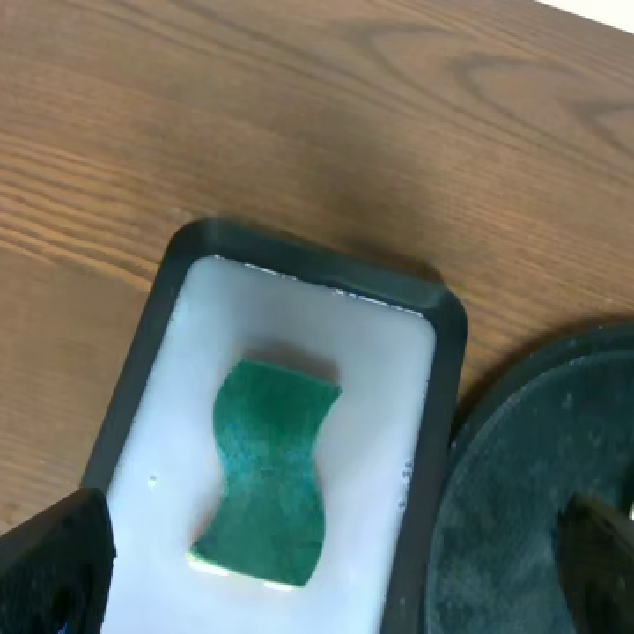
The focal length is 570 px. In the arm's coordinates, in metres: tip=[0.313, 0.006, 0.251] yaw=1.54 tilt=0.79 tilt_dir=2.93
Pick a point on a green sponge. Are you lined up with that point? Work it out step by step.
Green sponge: at (263, 539)
Spot straight below the gripper: (257, 511)
Gap right in the picture: about 0.003 m
Gap up in the picture: about -0.015 m
Picture right, in the arm's axes = (cos(yaw), sin(yaw)) = (cos(1.54), sin(1.54)) = (0.031, 1.000)
Picture up, in the arm's axes = (-sin(yaw), cos(yaw)) = (-1.000, 0.031)
Move = gap right * picture right + gap up * picture up = 0.003 * (0.031, 1.000) + (-0.015) * (-1.000, 0.031) = (0.015, 0.003) m
Goal = tip + move = (0.313, 0.006) + (0.015, 0.003) = (0.328, 0.009) m
Distance to move = sqrt(0.015^2 + 0.003^2) = 0.015 m
Lined up (within 0.02 m)? 0.015 < 0.02, so yes
